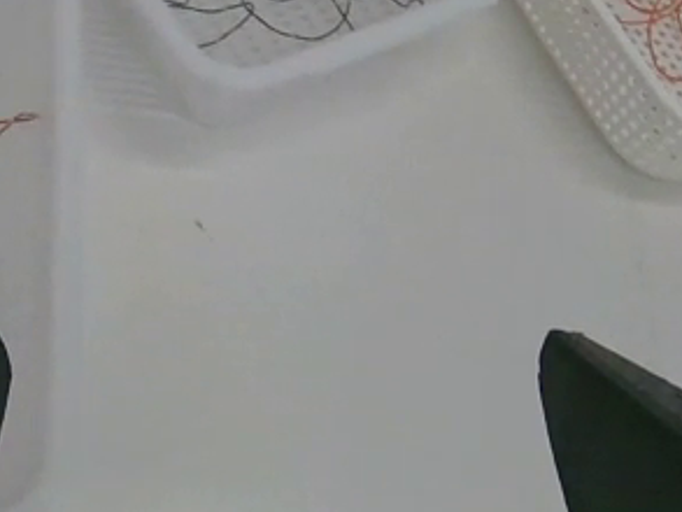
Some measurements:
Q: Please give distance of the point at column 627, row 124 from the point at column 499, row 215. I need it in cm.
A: 11.0
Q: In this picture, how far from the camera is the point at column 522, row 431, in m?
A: 0.543
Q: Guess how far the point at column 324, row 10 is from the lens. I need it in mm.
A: 638
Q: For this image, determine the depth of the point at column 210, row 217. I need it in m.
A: 0.545
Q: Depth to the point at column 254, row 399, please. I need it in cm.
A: 50.3
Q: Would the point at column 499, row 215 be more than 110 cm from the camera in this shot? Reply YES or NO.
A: NO.
